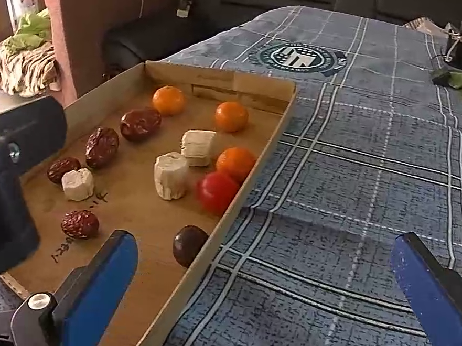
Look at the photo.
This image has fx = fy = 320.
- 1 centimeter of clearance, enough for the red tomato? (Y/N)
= N
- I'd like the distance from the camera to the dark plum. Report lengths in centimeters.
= 18.5
